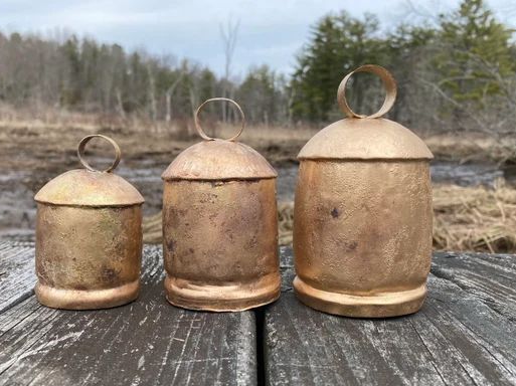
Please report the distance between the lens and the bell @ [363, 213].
16.5 inches
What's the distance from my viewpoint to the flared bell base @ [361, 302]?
16.6 inches
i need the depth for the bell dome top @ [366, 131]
16.7 inches
